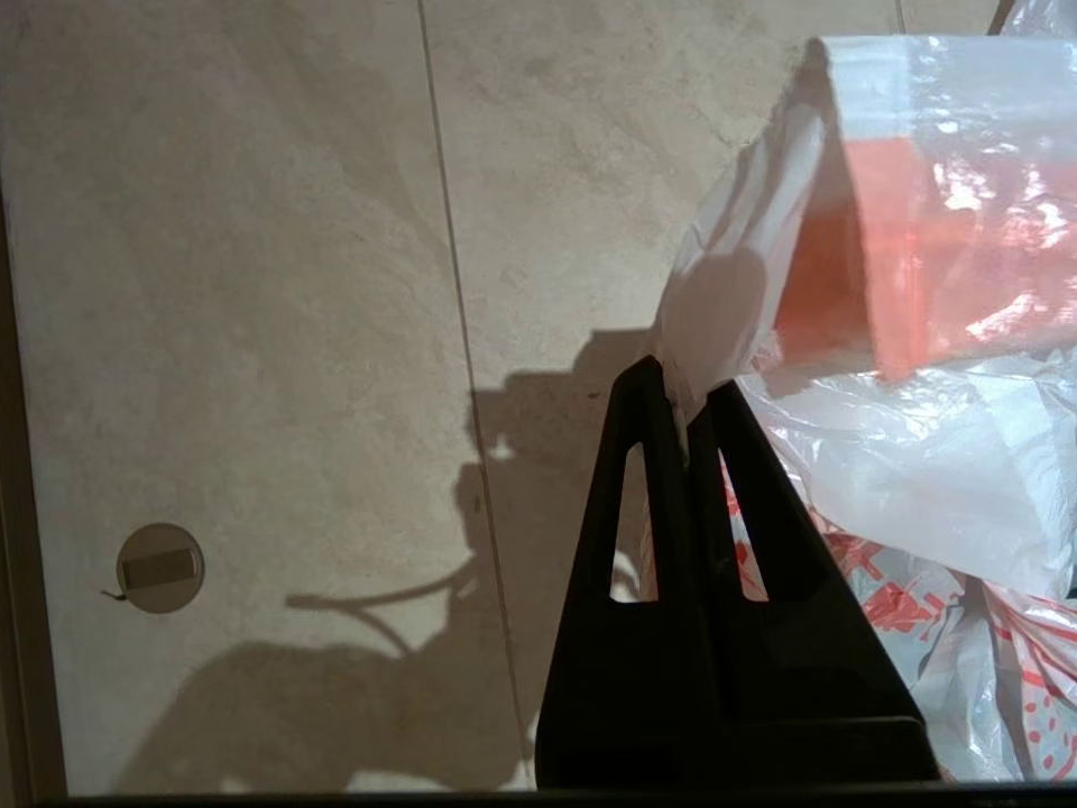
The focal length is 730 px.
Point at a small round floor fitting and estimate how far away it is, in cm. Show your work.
Location: (160, 567)
Edge pixels: (160, 522), (160, 614)
Apparent size = 614 - 522 = 92 px
Actual size: about 6.0 cm
Distance from the camera = focal length * actual size / apparent size = 730 * 6.0 / 92 = 47.6 cm
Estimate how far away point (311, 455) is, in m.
0.473
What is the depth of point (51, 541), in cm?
47.8
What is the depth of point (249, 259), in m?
0.477
